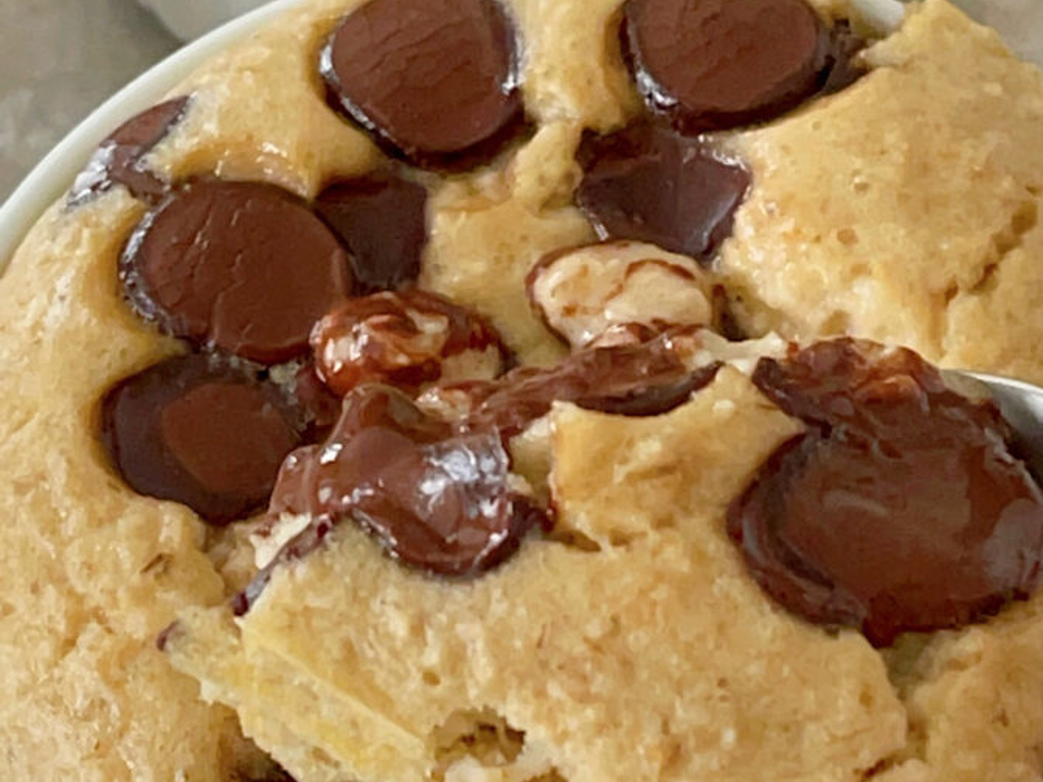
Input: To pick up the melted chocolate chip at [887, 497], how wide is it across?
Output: It's about 1.9 centimetres across.
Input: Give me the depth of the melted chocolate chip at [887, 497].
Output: The melted chocolate chip at [887, 497] sits about 17.3 centimetres away.
